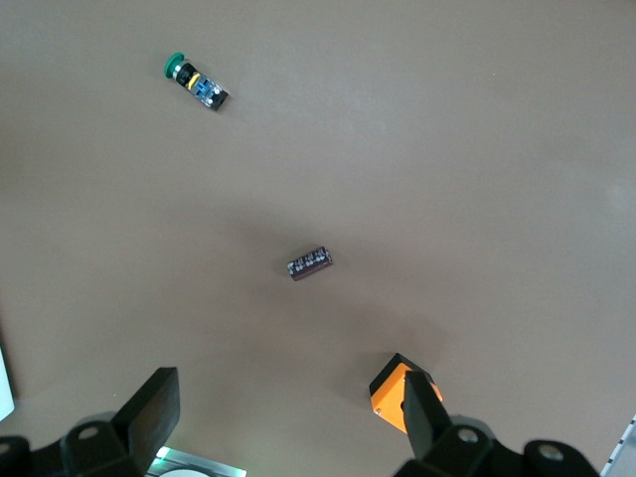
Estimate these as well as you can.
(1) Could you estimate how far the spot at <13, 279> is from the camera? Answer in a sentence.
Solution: Along the camera's viewing axis, the spot at <13, 279> is 59.3 cm out.
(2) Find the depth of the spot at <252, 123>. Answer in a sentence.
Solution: Seen from the camera, the spot at <252, 123> lies at a depth of 53.9 cm.
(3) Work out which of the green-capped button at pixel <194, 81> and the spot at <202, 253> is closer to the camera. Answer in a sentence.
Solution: Out of the green-capped button at pixel <194, 81> and the spot at <202, 253>, closest to the camera is the green-capped button at pixel <194, 81>.
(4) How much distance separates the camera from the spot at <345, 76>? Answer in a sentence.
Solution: Along the camera's viewing axis, the spot at <345, 76> is 52.4 cm out.
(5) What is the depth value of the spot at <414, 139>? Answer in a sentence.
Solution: Judging by eye, the spot at <414, 139> is 54.0 cm from the camera.
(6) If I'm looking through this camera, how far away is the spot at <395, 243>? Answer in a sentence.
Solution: Judging by eye, the spot at <395, 243> is 57.1 cm from the camera.
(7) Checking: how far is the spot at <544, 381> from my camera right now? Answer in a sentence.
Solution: Looking through the camera, the spot at <544, 381> is about 61.3 cm away.
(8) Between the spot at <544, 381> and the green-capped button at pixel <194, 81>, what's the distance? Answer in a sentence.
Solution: In the real scene, the spot at <544, 381> and the green-capped button at pixel <194, 81> are separated by 68.8 cm, point to point.
